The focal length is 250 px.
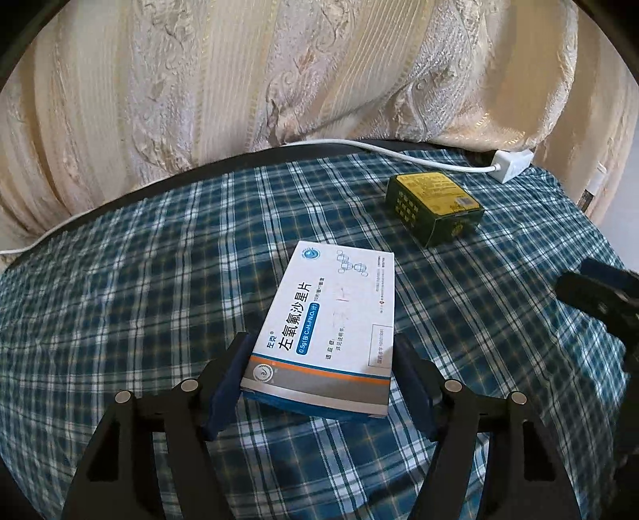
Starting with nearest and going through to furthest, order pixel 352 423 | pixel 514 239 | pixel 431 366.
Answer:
pixel 431 366
pixel 352 423
pixel 514 239

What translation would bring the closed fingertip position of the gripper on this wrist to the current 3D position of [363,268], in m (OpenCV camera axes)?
(0.025, -0.036, 0.012)

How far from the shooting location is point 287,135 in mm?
277

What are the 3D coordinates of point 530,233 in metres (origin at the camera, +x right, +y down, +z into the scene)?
(0.247, -0.044, 0.208)

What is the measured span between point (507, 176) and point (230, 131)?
1.269 feet

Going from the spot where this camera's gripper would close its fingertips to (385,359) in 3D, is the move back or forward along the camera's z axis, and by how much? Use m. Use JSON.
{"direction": "back", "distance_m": 0.030}

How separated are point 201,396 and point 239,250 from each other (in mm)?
128

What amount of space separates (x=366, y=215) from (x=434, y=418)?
176 millimetres

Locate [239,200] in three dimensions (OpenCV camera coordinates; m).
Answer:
(-0.078, -0.068, 0.221)

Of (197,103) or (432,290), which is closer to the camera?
(432,290)

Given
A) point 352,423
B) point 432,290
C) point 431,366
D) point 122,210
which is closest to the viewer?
point 431,366

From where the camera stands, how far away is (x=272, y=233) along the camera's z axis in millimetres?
191

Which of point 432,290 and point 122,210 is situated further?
point 122,210

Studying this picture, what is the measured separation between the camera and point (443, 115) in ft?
0.795

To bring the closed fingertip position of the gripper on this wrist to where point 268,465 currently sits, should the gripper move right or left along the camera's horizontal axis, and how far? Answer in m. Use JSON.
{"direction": "left", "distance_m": 0.025}

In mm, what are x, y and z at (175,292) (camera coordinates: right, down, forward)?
(-105, 15, 156)

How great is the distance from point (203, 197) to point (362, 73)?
223 mm

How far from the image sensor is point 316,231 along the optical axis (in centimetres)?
19.4

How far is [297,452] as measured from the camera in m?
0.096

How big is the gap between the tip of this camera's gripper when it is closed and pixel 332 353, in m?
0.028

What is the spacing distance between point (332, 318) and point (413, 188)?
0.436 feet

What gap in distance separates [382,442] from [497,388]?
0.081 meters

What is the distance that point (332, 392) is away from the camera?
8.9 cm

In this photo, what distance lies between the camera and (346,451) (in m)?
0.097

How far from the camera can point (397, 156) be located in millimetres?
271

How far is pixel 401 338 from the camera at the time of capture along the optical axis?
4.19 inches
